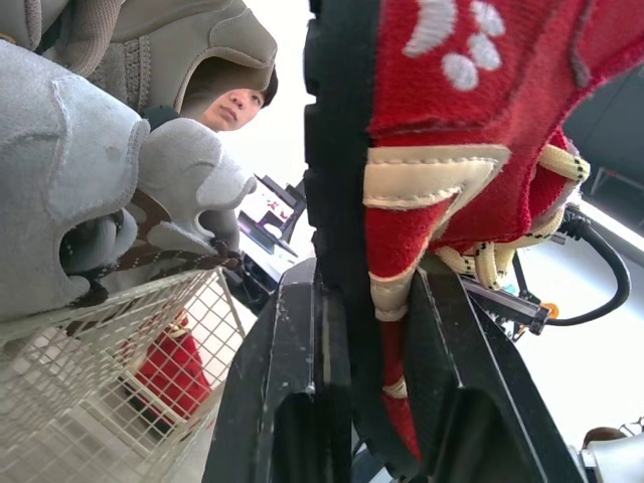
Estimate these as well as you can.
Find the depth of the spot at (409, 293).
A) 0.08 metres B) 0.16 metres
A
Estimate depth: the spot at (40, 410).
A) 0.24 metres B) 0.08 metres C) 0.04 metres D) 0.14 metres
A
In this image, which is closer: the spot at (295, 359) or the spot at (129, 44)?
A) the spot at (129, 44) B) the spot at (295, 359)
B
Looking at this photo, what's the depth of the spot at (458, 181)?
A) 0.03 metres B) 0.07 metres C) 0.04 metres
B
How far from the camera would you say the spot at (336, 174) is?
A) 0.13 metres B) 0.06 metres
B
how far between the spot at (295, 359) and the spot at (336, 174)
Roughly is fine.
0.03 metres
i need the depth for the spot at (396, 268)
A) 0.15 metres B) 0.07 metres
B
